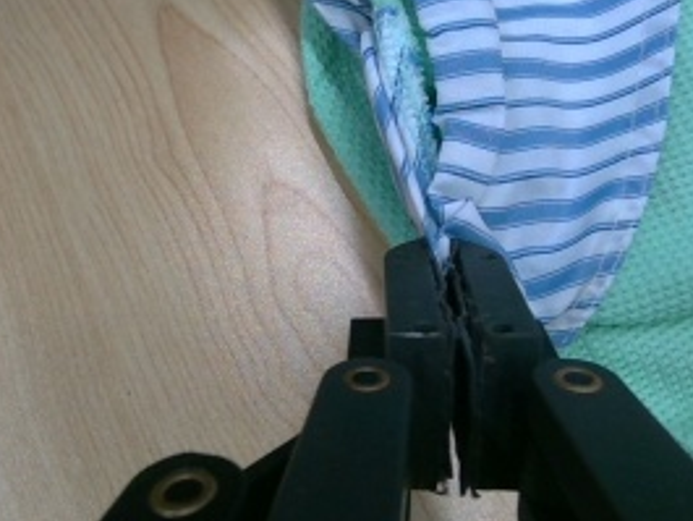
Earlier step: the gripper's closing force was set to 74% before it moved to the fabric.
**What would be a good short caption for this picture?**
Black gripper pinching striped fabric

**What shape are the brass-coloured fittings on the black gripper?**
Round, like rings

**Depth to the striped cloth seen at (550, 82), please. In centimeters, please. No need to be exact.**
Depth: 12 cm.

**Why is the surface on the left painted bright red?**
It isn't red; it's a pale tan surface with a wood-grain pattern.

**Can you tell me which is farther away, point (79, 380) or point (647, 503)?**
Point (79, 380) is more distant.

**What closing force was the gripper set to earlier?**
74%

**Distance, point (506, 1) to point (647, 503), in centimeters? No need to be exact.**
Somewhere around 12 cm.

